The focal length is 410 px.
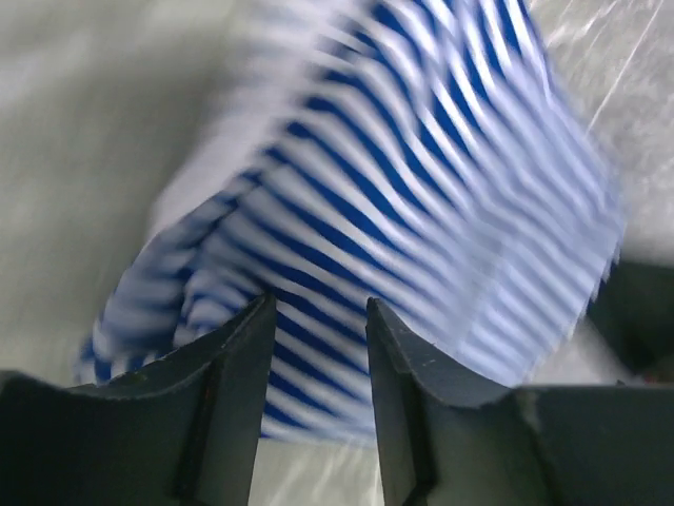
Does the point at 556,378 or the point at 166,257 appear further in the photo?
the point at 556,378

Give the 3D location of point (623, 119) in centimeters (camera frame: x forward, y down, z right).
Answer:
(27.6, -9.2, 19.6)

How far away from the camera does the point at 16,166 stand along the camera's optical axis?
0.098 m

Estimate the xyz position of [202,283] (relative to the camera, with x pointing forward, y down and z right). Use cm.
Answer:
(13.3, 0.9, -4.3)

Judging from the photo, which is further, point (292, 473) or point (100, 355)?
point (292, 473)

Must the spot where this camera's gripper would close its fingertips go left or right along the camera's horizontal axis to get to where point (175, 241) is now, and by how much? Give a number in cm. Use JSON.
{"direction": "left", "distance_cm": 4.2}

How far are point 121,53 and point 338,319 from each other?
0.348ft

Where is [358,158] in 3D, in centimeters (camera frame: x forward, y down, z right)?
(13.6, -3.2, 0.8)

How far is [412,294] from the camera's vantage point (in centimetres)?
16.5

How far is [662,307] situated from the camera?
0.164m

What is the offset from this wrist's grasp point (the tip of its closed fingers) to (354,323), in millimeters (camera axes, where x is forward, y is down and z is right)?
(7, 8, 13)

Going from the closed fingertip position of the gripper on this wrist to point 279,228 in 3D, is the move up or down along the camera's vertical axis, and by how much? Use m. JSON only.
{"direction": "up", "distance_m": 0.027}

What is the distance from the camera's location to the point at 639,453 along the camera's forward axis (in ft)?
0.099

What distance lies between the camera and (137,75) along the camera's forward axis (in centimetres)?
10.6

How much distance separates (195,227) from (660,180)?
417mm

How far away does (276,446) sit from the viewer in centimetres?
19.6

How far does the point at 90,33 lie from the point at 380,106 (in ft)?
0.269

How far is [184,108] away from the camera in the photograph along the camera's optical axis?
0.115 meters

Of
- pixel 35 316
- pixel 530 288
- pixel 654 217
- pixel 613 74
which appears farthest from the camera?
pixel 654 217

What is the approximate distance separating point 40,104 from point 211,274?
0.063 meters

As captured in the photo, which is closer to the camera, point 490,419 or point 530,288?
point 490,419

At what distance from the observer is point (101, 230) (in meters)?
0.115

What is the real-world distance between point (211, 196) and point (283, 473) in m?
0.154

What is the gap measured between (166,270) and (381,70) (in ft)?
0.301

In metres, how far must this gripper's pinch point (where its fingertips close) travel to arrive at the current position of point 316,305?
0.001

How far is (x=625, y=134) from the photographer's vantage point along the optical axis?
28.6 centimetres

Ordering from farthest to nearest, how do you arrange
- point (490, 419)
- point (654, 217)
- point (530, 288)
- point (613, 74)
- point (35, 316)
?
point (654, 217) → point (613, 74) → point (530, 288) → point (35, 316) → point (490, 419)
